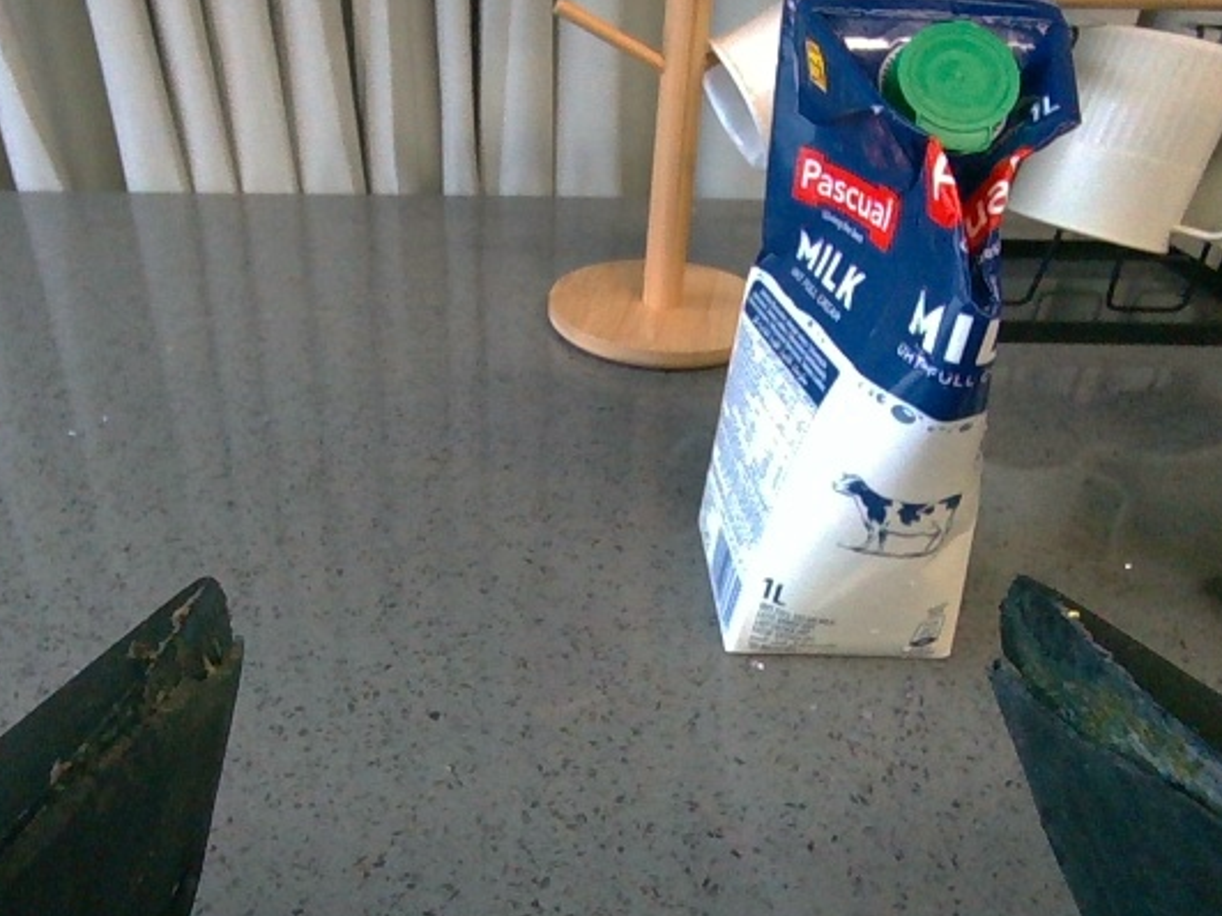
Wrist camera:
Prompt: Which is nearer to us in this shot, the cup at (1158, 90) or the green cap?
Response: It's the green cap.

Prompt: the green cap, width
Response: Around 0.030 metres across.

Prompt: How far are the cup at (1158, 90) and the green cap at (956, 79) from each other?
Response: Approximately 0.295 metres.

